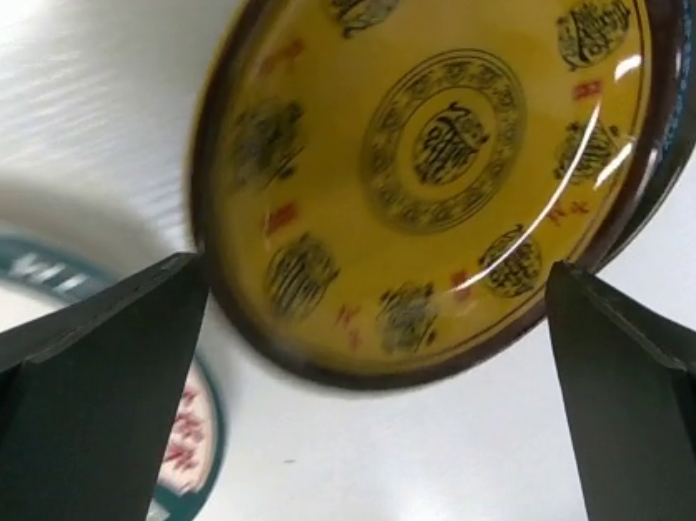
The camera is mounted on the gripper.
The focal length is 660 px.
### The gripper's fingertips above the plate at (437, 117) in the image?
No.

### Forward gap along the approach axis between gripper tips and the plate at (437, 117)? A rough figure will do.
Still 5 centimetres.

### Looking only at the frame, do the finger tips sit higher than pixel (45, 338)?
Yes.

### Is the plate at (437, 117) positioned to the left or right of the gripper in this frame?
That's right.

